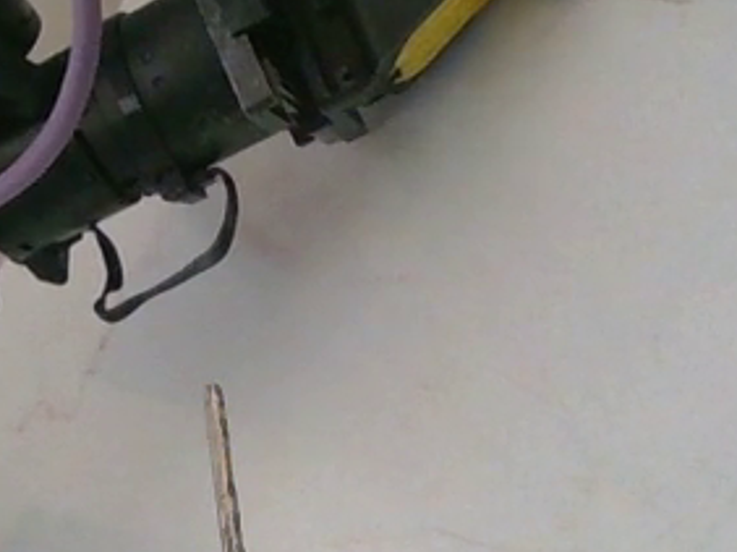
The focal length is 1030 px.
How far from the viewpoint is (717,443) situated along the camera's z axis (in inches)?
9.47

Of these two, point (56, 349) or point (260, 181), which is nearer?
point (260, 181)

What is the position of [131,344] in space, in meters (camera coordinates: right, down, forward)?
(-0.114, 0.033, 0.484)

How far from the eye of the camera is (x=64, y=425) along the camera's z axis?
51.5 centimetres

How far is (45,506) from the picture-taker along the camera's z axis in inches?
19.68

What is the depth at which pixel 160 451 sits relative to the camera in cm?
43.0

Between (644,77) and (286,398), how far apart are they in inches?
6.49

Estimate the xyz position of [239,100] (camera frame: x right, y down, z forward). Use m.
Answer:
(-0.036, -0.049, 0.285)

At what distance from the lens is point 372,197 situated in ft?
1.22

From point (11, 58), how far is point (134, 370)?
0.682ft

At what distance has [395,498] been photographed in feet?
1.03

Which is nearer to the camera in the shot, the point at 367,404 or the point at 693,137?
the point at 693,137

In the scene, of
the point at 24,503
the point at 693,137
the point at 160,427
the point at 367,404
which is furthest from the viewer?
the point at 24,503

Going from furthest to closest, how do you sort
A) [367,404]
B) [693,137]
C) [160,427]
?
[160,427], [367,404], [693,137]

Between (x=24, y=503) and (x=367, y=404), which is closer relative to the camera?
(x=367, y=404)

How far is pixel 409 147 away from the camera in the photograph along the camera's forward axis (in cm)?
36.6

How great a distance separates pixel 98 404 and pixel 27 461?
7.7 centimetres

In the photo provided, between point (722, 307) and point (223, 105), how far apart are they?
0.15 m

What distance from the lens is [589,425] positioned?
0.882 feet

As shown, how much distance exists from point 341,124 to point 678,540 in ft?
0.53

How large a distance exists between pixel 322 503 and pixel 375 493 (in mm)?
25

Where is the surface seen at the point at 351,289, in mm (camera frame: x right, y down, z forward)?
(-7, 5, 364)

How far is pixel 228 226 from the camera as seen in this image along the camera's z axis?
0.44 m
